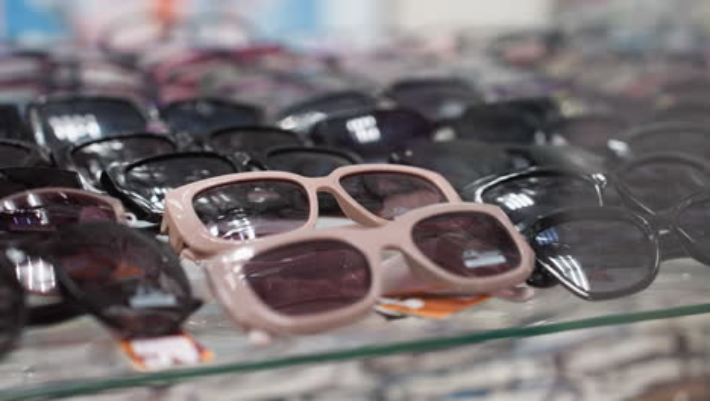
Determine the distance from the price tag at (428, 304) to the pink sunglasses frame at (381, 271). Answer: About 2.5 cm.
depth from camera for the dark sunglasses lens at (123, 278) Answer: 52.5 cm or so.
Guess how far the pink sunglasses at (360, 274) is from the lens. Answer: About 55.3 cm.
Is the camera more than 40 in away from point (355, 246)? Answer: no
